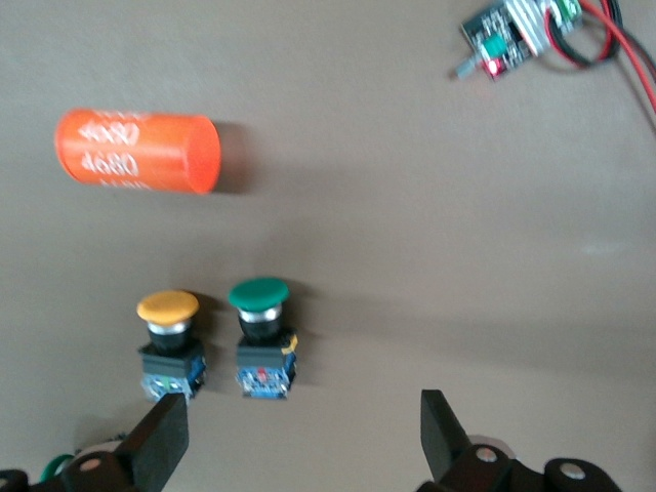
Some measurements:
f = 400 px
Q1. In a pixel editor, which arrow, left or right, would you hold to drag a marker placed on the cylinder at pixel column 141, row 151 over to the green-capped button at pixel column 258, row 294?
1. right 2. left
A1. 1

Q2. To shove the small circuit board at pixel column 506, row 35 toward the middle of the image, which side of it do you press on, right or left?
1. right 2. left
A2. 1

Q3. From the camera's angle, does the cylinder at pixel column 141, row 151 head right if it's pushed away from the green-capped button at pixel column 258, row 294?
1. no 2. yes
A3. 1

Q4. Rejecting the object shown lower in the frame, which of the cylinder at pixel column 141, row 151 or the green-capped button at pixel column 258, row 294 would be chosen?
1. the cylinder 2. the green-capped button
A4. 1

